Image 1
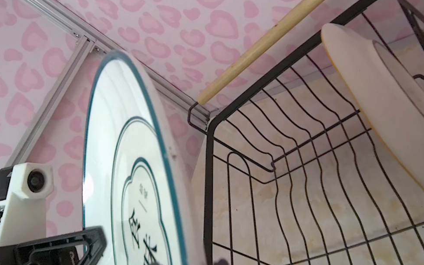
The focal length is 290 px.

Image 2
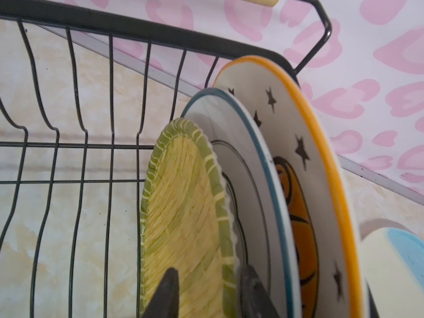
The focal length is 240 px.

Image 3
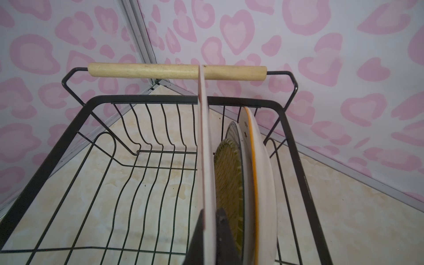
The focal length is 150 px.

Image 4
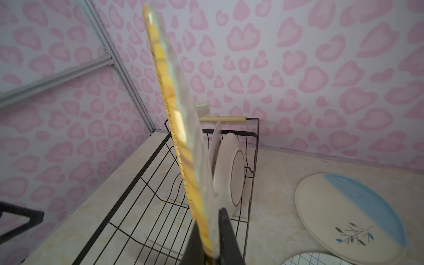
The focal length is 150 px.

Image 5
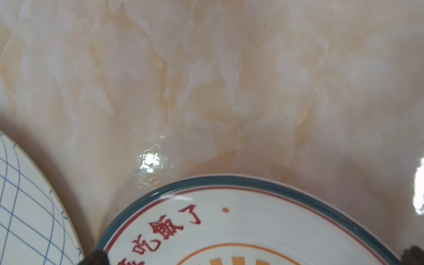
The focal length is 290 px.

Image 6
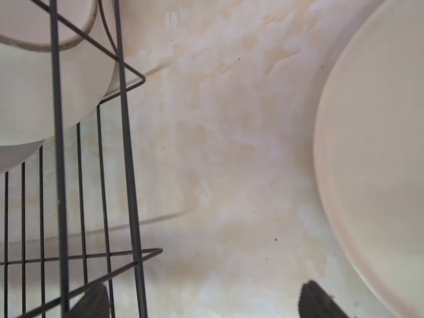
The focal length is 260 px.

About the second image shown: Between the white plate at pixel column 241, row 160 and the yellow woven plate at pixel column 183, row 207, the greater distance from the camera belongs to the yellow woven plate.
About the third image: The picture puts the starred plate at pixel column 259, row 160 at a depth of 10.8 cm.
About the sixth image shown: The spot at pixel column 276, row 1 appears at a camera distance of 18.7 cm.
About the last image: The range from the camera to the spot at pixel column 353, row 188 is 15.9 cm.
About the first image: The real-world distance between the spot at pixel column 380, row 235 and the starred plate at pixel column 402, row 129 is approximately 19.4 cm.
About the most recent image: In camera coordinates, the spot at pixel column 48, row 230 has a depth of 25.7 cm.
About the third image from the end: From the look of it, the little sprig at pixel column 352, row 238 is 33.3 cm from the camera.
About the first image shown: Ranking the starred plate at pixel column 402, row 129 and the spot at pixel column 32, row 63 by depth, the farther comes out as the spot at pixel column 32, row 63.
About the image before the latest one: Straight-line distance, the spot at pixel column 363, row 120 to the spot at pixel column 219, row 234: 9.2 cm.
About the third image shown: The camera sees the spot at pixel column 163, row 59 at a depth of 47.5 cm.
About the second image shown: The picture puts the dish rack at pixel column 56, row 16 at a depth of 13.9 cm.
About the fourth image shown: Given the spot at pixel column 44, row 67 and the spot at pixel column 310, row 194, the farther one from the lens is the spot at pixel column 44, row 67.
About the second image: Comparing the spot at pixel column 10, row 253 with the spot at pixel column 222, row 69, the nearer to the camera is the spot at pixel column 222, row 69.
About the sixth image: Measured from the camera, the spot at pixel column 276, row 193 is 17.8 cm away.
